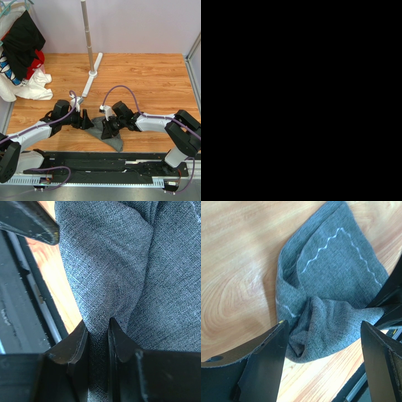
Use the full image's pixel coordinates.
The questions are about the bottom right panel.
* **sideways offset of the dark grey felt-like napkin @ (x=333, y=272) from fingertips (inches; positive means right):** 0.4
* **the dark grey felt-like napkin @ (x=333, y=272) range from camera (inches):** 8.7
